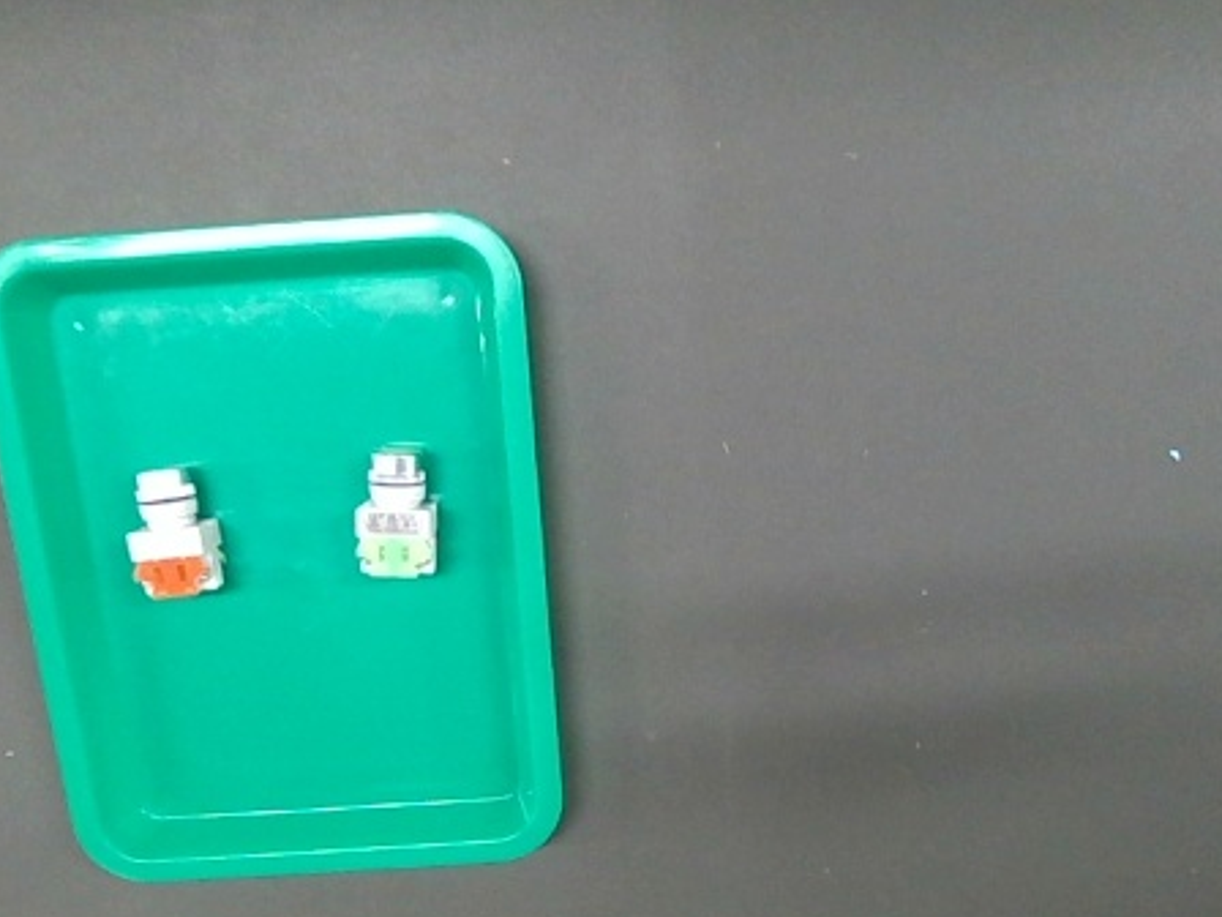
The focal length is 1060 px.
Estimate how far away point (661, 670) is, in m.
0.575
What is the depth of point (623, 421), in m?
0.542
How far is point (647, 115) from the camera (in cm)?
50.6
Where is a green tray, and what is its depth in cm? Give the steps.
Position in the image: (306, 716)
Edge pixels: (242, 228), (292, 873)
Apparent size = sqrt((292 - 242)**2 + (873 - 228)**2) = 647 px
True size ~ 33.2 cm
Depth = focal length * true size / apparent size = 1060 * 33.2 / 647 = 54.4 cm
